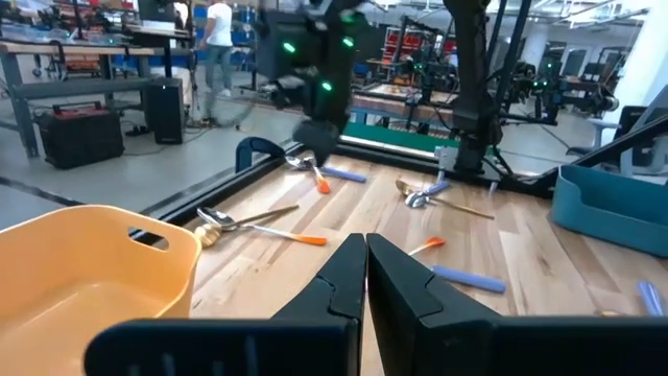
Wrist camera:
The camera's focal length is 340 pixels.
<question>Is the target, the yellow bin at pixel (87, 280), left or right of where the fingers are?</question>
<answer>The answer is left.</answer>
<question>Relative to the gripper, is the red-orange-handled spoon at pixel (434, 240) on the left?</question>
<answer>no</answer>
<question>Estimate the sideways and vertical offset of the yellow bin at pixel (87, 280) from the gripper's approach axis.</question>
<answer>The alignment correction needed for the yellow bin at pixel (87, 280) in the gripper's own frame is 24.4 centimetres left and 13.0 centimetres down.</answer>
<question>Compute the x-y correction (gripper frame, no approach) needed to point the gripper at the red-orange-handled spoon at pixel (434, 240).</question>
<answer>It's 12.5 centimetres right and 16.9 centimetres down in the gripper's frame.</answer>
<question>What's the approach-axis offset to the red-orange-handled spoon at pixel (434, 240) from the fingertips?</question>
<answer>The red-orange-handled spoon at pixel (434, 240): 32.0 centimetres.</answer>
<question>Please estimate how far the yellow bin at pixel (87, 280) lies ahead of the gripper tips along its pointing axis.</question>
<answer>16.9 centimetres.</answer>
